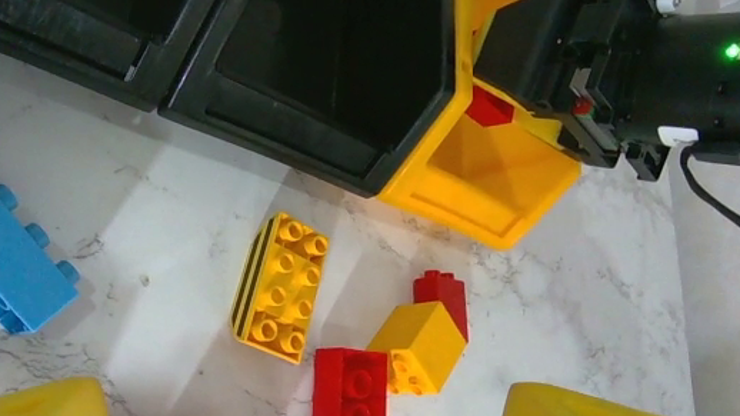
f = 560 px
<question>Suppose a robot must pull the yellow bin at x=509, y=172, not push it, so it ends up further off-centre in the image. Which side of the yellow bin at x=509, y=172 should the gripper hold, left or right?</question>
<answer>right</answer>
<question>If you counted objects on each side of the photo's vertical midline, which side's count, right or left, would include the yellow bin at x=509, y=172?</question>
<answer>right</answer>
